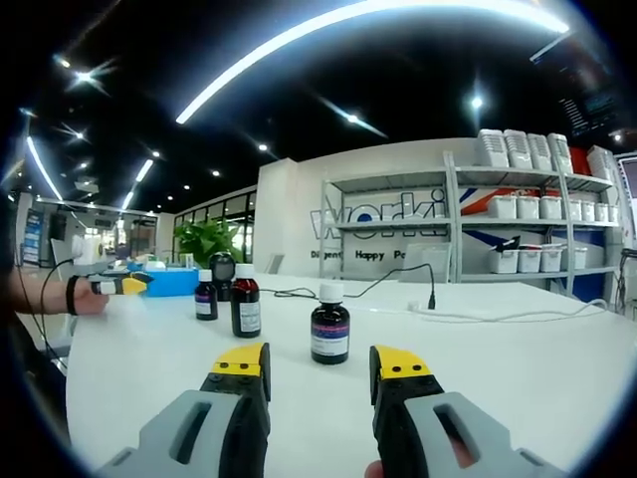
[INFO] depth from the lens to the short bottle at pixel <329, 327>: 0.22 m
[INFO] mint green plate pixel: not in the image
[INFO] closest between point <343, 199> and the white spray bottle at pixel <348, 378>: can't see any white spray bottle
